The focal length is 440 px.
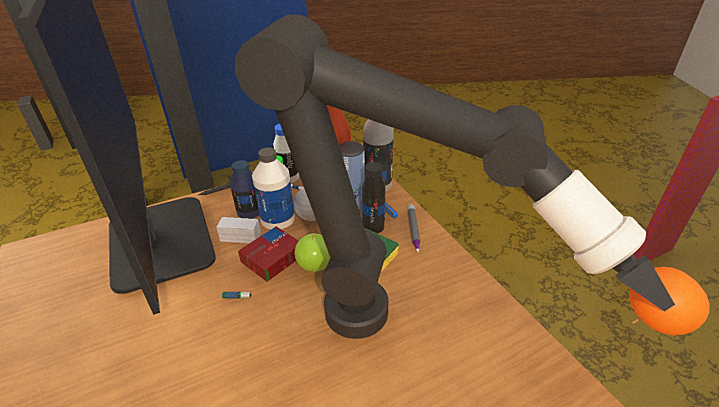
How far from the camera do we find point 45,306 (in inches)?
27.70

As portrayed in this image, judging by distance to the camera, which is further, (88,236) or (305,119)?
(88,236)

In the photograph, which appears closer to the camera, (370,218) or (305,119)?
(305,119)

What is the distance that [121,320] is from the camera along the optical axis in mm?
680

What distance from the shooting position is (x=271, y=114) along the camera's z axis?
2.482 meters

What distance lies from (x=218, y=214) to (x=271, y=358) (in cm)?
36.2

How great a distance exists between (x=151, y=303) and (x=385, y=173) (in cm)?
51.2

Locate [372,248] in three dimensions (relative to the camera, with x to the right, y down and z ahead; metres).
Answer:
(0.018, 0.062, 0.607)

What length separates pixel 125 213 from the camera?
0.510 m

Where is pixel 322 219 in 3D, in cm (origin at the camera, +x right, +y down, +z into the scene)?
(-4.5, 1.9, 54.5)

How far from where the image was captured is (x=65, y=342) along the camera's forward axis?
650 millimetres

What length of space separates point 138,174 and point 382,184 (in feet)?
1.346

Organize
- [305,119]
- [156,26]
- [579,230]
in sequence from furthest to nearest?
[156,26]
[579,230]
[305,119]

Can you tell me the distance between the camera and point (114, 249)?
2.596ft

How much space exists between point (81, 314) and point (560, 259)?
5.850 feet

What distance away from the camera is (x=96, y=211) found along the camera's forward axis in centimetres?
223.2

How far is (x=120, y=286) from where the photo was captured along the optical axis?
0.722 m

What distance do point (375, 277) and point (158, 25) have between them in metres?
1.723

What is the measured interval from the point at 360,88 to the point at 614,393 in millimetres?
1462

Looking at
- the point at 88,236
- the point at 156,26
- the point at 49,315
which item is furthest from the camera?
the point at 156,26

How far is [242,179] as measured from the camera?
82.2 cm

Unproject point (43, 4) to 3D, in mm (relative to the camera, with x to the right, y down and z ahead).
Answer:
(-286, -180, 403)
